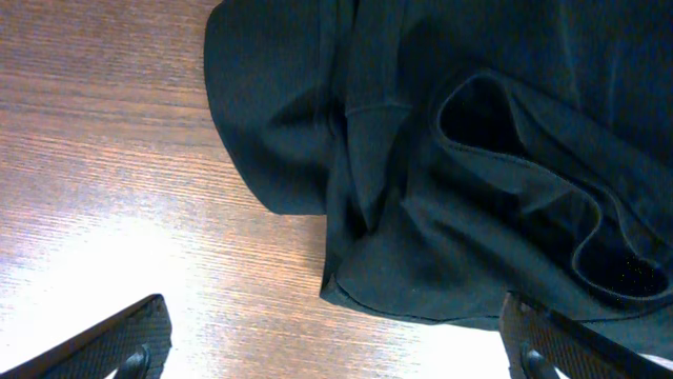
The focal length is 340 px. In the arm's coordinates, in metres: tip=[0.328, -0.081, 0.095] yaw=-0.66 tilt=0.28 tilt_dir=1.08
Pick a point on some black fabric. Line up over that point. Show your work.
Black fabric: pixel (454, 122)
Where the gripper would land: (343, 226)
Error right in the picture ≈ 0.048 m
Error up in the picture ≈ 0.052 m
Picture right, in the arm's axes = (cos(yaw), sin(yaw)) = (cos(-0.66), sin(-0.66)) = (0.790, -0.613)
Picture up, in the arm's axes = (-sin(yaw), cos(yaw)) = (0.613, 0.790)
Move = error right × picture right + error up × picture up = 0.048 × (0.790, -0.613) + 0.052 × (0.613, 0.790) = (0.070, 0.012) m
New position = tip + move = (0.328, -0.081) + (0.070, 0.012) = (0.398, -0.069) m
Length of the move = √(0.070² + 0.012²) = 0.071 m
Lined up to begin with (within 0.02 m)? 0.071 ≥ 0.02, so no
